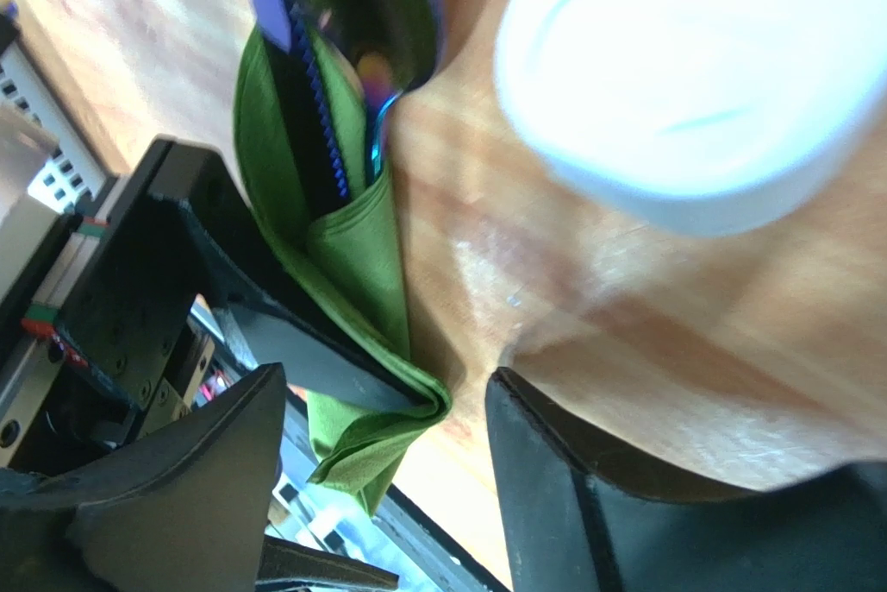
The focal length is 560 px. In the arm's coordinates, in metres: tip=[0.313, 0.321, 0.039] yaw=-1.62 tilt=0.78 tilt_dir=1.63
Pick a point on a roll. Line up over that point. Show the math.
Roll: pixel (359, 279)
Spot straight below the gripper: (441, 319)
Error right in the picture ~ -0.020 m
Error up in the picture ~ 0.014 m
Picture right, in the arm's axes = (cos(yaw), sin(yaw)) = (cos(-1.62), sin(-1.62)) = (-0.049, -0.999)
Picture up, in the arm's axes = (-sin(yaw), cos(yaw)) = (0.999, -0.049)
Move = error right * picture right + error up * picture up = -0.020 * (-0.049, -0.999) + 0.014 * (0.999, -0.049) = (0.015, 0.019) m
Goal = tip + move = (0.313, 0.321) + (0.015, 0.019) = (0.328, 0.340) m
Length of the move = sqrt(0.015**2 + 0.019**2) = 0.024 m
Already lined up (within 0.02 m)? 0.024 >= 0.02, so no
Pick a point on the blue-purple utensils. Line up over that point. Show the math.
Blue-purple utensils: pixel (309, 97)
Spot straight below the gripper: (441, 319)
Error right in the picture ~ -0.031 m
Error up in the picture ~ 0.064 m
Picture right, in the arm's axes = (cos(yaw), sin(yaw)) = (cos(-1.62), sin(-1.62)) = (-0.049, -0.999)
Picture up, in the arm's axes = (-sin(yaw), cos(yaw)) = (0.999, -0.049)
Move = error right * picture right + error up * picture up = -0.031 * (-0.049, -0.999) + 0.064 * (0.999, -0.049) = (0.065, 0.028) m
Goal = tip + move = (0.313, 0.321) + (0.065, 0.028) = (0.378, 0.349) m
Length of the move = sqrt(0.065**2 + 0.028**2) = 0.071 m
Already lined up (within 0.02 m)? 0.071 >= 0.02, so no
